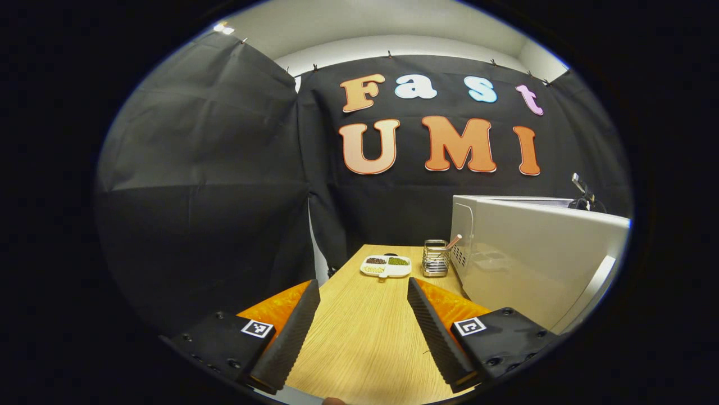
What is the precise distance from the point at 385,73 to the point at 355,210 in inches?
38.45

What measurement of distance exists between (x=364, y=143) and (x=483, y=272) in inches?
32.61

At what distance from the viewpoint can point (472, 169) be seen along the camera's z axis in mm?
741

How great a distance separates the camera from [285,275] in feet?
2.475

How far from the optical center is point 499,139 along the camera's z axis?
0.668 m

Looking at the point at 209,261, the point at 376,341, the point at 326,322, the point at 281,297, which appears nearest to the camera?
the point at 281,297

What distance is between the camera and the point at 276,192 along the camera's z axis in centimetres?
75.5

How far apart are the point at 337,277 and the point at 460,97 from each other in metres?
1.132

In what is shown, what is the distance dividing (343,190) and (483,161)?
2.504ft

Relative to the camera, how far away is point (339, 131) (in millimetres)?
917

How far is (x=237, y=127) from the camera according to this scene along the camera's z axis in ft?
1.829

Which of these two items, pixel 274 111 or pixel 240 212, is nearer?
pixel 240 212

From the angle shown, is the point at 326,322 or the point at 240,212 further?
the point at 240,212

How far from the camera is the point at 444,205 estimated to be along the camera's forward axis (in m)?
0.807

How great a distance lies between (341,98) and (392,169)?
0.594 metres

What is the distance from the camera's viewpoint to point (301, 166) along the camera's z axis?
96.6 centimetres

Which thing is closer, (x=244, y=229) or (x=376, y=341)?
(x=376, y=341)

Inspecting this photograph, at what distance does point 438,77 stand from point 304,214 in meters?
1.206

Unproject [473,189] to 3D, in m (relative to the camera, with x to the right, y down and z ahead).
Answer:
(0.565, -0.087, 0.752)

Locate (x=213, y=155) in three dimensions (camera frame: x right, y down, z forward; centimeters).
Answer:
(-51.8, -20.0, 46.1)

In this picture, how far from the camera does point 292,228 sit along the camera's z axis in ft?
2.770

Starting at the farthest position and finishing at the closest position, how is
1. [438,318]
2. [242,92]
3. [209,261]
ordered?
[242,92] → [209,261] → [438,318]

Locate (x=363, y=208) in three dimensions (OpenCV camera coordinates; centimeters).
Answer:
(2.3, 2.4, 93.9)
